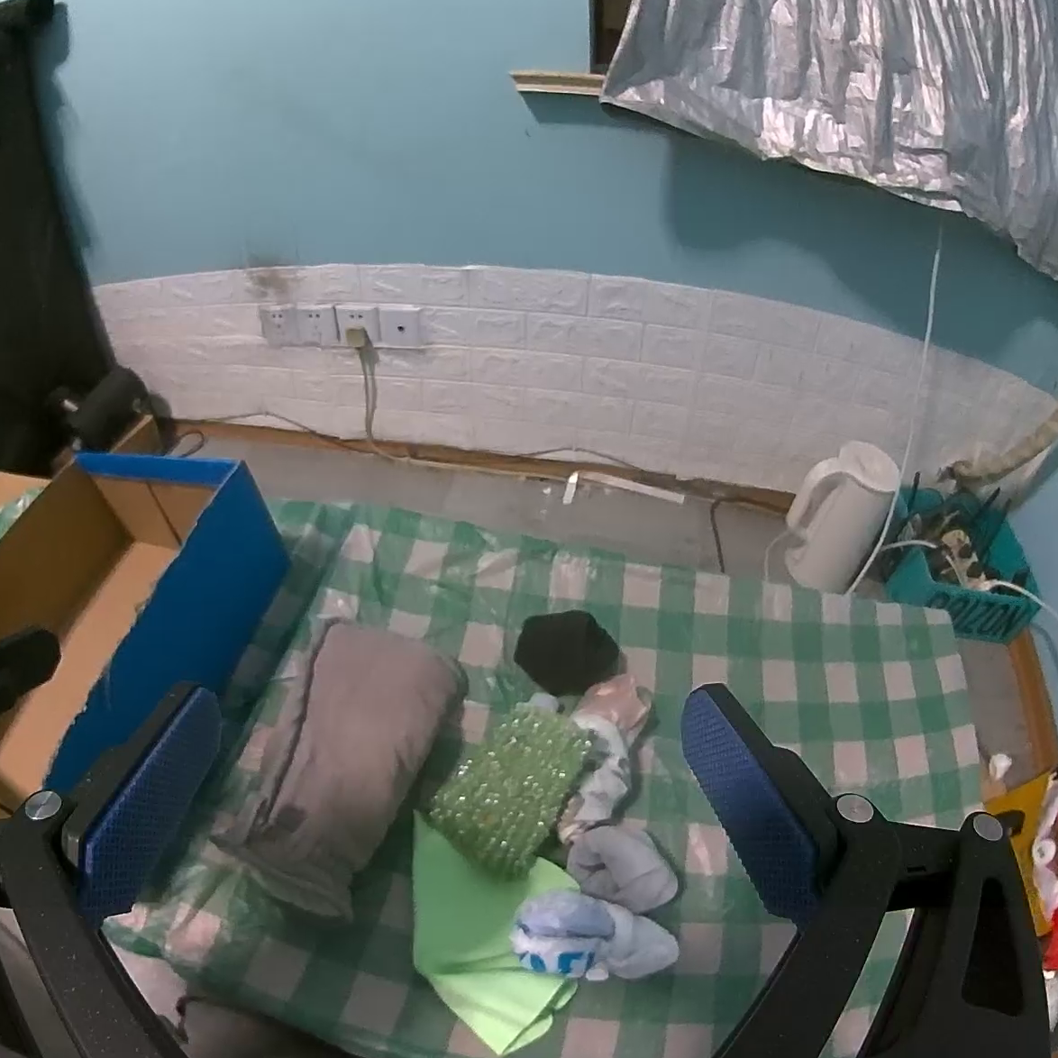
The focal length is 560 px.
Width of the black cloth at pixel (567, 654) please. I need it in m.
Measured across, the black cloth at pixel (567, 654) comes to 0.059 metres.
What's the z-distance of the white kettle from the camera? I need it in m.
Measured from the camera, the white kettle is 0.704 metres away.
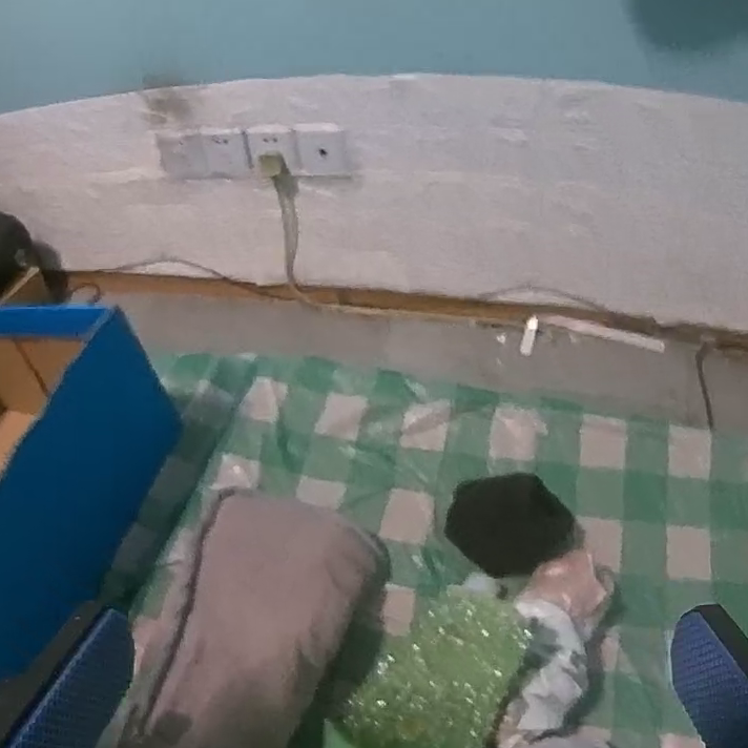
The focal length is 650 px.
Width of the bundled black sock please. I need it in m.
Measured across, the bundled black sock comes to 0.063 metres.
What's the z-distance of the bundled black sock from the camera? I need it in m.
Measured from the camera, the bundled black sock is 0.348 metres away.
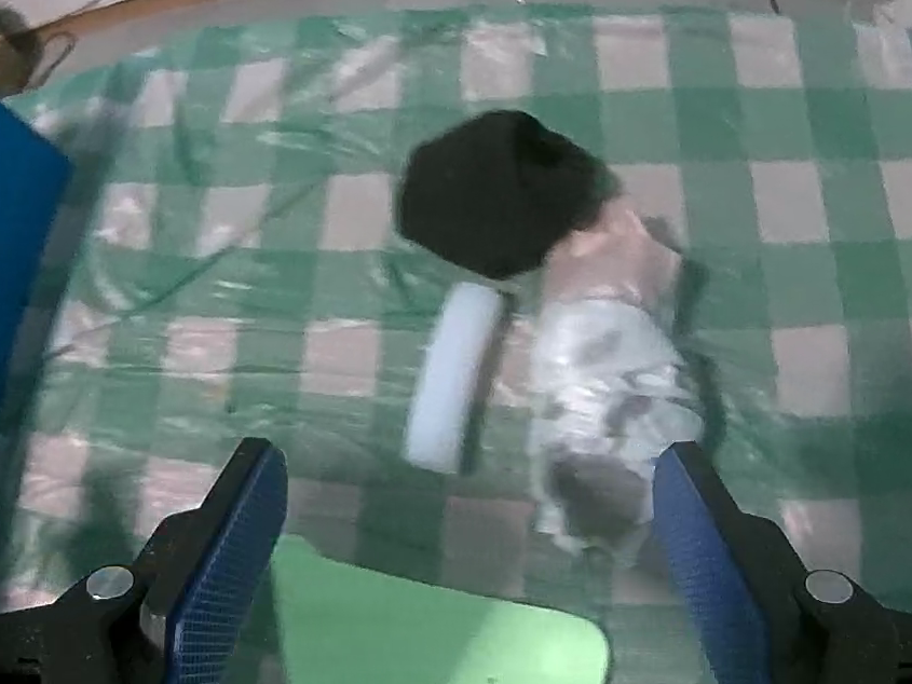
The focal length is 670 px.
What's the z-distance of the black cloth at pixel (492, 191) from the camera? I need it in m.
Measured from the camera, the black cloth at pixel (492, 191) is 0.221 metres away.
